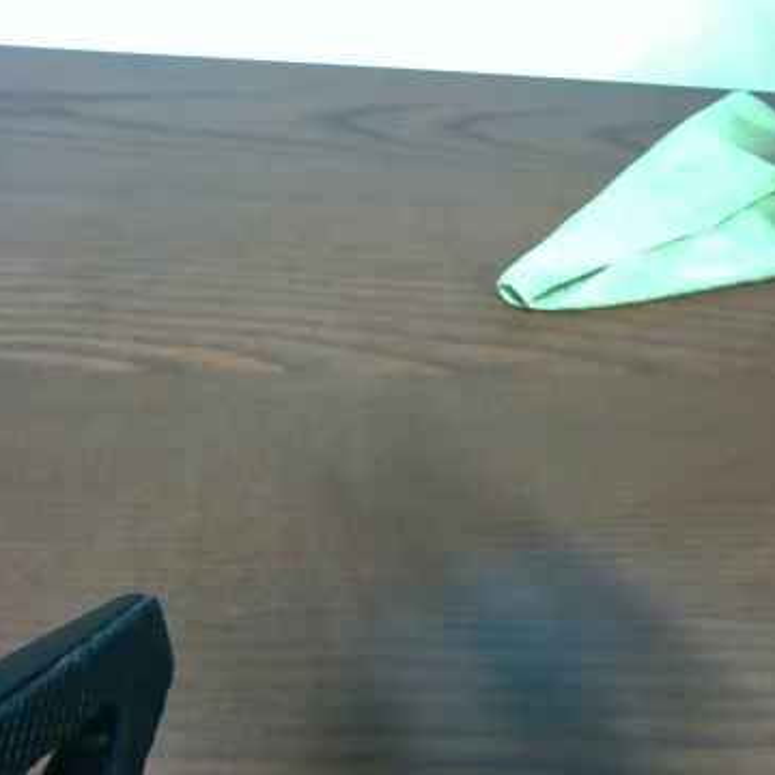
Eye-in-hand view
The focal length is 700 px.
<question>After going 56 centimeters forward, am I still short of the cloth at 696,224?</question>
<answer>No</answer>
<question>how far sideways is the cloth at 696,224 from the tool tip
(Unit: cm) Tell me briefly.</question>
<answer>12.5 centimeters to the right, approximately.</answer>
